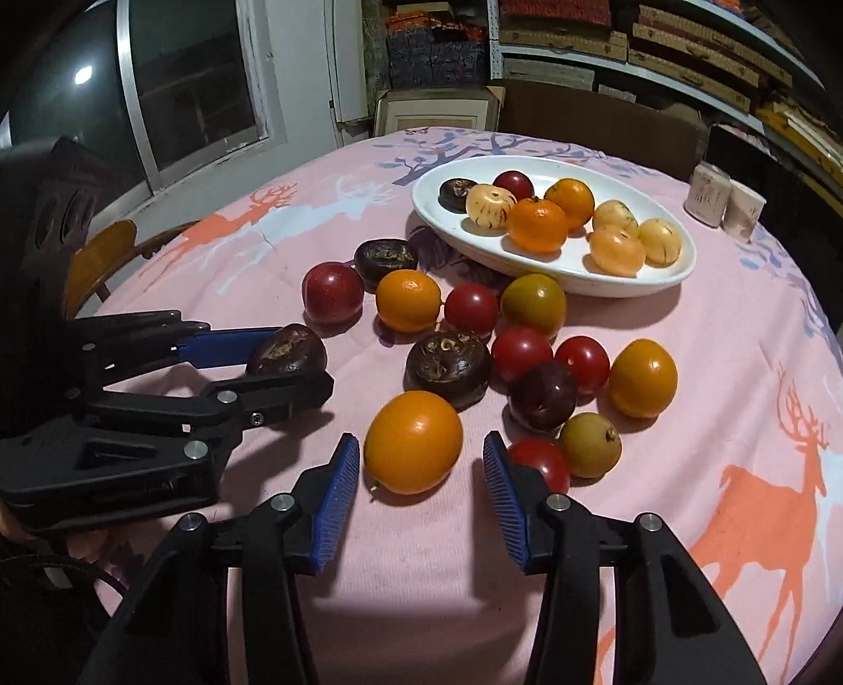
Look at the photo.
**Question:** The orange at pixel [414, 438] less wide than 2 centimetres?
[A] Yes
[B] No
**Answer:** B

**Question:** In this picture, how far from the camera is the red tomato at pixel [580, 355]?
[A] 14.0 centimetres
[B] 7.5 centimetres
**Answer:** A

